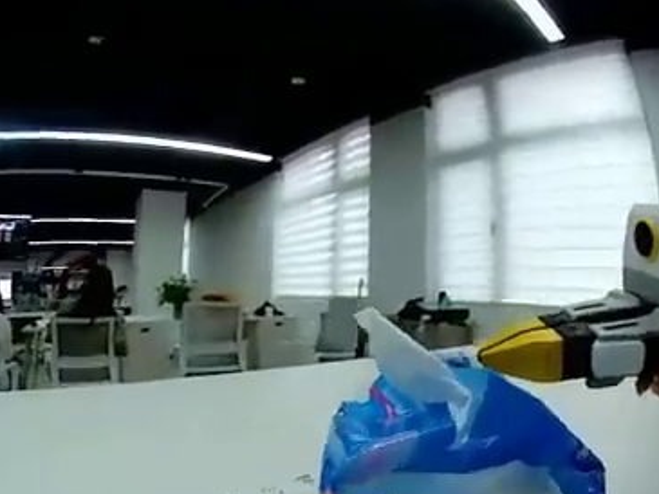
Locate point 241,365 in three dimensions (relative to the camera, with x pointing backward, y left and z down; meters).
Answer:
(-2.738, 0.678, 0.872)

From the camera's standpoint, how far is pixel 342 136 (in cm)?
393.1

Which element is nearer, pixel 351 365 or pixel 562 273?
pixel 351 365

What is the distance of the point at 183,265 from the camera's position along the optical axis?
532.3cm

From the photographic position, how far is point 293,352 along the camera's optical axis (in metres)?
3.096

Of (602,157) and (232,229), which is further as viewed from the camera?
(232,229)

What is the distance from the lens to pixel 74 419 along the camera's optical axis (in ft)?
1.578

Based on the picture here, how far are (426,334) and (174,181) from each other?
14.127 feet

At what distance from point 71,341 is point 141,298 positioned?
2.583m

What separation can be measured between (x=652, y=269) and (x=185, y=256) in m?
5.778

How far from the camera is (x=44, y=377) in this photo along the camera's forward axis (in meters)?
1.972

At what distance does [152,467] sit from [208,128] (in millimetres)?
4201

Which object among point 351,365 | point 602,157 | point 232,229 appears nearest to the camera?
point 351,365

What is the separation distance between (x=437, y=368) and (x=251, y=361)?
2.987m

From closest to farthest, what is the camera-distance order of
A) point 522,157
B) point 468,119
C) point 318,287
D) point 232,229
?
point 522,157 → point 468,119 → point 318,287 → point 232,229

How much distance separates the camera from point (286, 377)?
87.1 centimetres

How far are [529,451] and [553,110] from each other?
8.717 feet

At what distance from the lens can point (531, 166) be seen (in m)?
2.253

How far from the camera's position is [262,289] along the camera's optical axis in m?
4.812

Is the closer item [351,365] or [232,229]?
[351,365]

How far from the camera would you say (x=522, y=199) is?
2.290m

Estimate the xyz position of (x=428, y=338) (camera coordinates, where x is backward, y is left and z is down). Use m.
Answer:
(-2.209, -0.600, 0.541)

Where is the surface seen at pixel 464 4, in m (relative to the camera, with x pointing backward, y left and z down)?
(-2.200, -0.895, -1.783)
